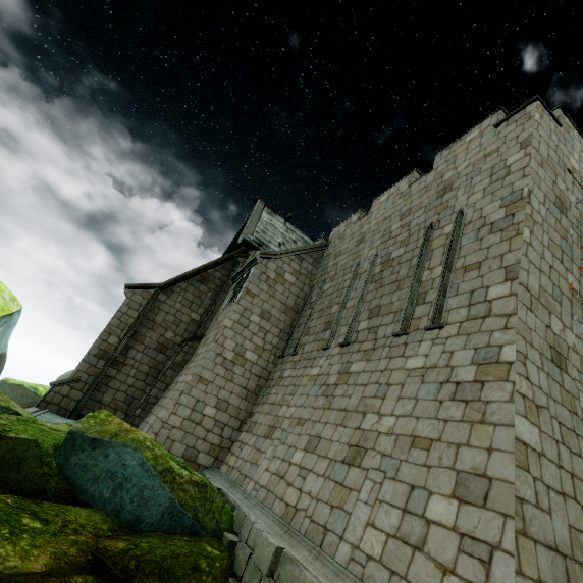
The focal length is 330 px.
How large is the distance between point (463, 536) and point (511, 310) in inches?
142

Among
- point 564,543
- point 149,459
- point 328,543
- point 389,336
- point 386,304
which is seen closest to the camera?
point 564,543

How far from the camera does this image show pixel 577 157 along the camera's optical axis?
8.60 m

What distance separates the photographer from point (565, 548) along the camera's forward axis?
361cm

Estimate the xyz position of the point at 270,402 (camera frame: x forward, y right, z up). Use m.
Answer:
(10.82, -0.69, -3.71)

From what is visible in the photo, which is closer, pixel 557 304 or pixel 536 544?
pixel 536 544

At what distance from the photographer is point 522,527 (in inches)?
133

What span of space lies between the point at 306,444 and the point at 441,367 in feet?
11.9

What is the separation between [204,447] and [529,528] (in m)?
9.55

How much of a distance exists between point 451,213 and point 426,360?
4.47 metres

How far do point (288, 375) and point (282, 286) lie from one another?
4.41 m

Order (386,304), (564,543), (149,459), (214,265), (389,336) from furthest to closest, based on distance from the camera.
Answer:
(214,265) → (386,304) → (389,336) → (149,459) → (564,543)

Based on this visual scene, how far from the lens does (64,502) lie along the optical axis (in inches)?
240

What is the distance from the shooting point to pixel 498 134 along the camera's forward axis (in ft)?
28.9

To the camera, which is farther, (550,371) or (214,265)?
(214,265)

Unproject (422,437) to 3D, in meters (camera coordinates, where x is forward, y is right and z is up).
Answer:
(5.07, 2.10, -2.35)

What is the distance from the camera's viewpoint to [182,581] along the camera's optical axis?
15.9 feet

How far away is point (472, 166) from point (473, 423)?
7.42 meters

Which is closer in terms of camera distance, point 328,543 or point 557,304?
point 328,543

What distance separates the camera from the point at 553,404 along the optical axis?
15.8ft

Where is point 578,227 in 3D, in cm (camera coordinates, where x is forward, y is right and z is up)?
(749, 677, 149)

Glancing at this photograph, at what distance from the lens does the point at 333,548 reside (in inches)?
193

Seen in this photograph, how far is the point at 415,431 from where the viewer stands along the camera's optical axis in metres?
5.27
